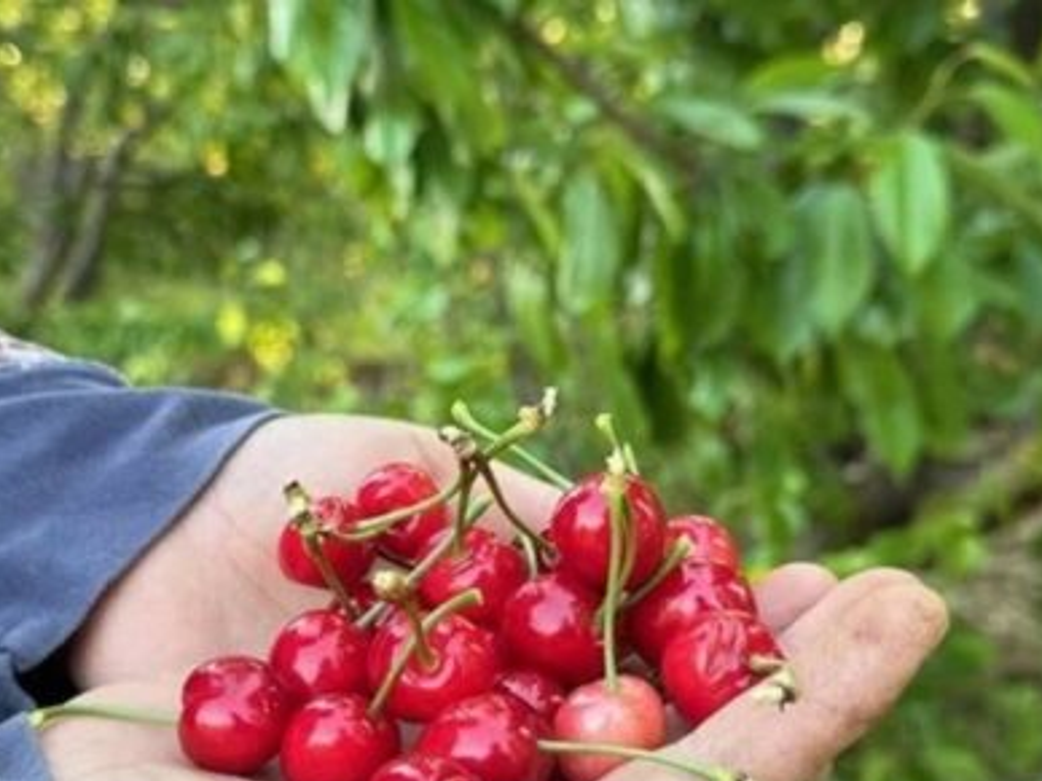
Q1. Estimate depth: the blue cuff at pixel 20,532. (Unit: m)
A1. About 0.531 metres

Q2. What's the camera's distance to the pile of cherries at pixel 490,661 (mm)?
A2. About 505 millimetres

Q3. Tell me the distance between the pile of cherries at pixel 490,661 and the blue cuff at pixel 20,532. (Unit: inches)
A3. About 3.5 inches

